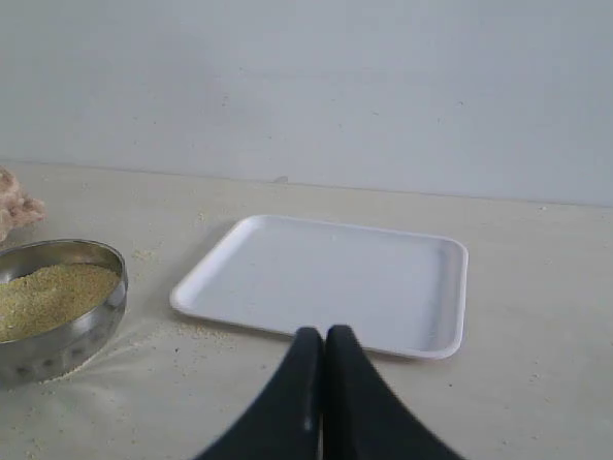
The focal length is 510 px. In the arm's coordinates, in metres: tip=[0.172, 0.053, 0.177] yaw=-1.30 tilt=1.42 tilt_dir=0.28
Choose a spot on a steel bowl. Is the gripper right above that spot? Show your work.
Steel bowl: at (41, 357)
Where the gripper would land: below the picture
Error right in the picture ≈ -0.199 m
Error up in the picture ≈ 0.177 m
Picture right, in the arm's axes = (cos(yaw), sin(yaw)) = (cos(-1.30), sin(-1.30)) = (0.267, -0.964)
Picture up, in the arm's axes = (-sin(yaw), cos(yaw)) = (0.964, 0.267)
Move = error right × picture right + error up × picture up = -0.199 × (0.267, -0.964) + 0.177 × (0.964, 0.267) = (0.117, 0.239) m
Goal = tip + move = (0.172, 0.053) + (0.117, 0.239) = (0.289, 0.292) m
Distance to move = √(0.117² + 0.239²) = 0.266 m
Lined up (within 0.02 m)? 0.266 ≥ 0.02, so no
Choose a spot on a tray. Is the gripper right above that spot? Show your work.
Tray: at (280, 274)
Where the gripper would land: below the picture
Error right in the picture ≈ -0.051 m
Error up in the picture ≈ 0.342 m
Picture right, in the arm's axes = (cos(yaw), sin(yaw)) = (cos(-1.30), sin(-1.30)) = (0.267, -0.964)
Picture up, in the arm's axes = (-sin(yaw), cos(yaw)) = (0.964, 0.267)
Move = error right × picture right + error up × picture up = -0.051 × (0.267, -0.964) + 0.342 × (0.964, 0.267) = (0.316, 0.140) m
Goal = tip + move = (0.172, 0.053) + (0.316, 0.140) = (0.488, 0.193) m
Distance to move = √(0.316² + 0.140²) = 0.346 m
Lined up (within 0.02 m)? 0.346 ≥ 0.02, so no
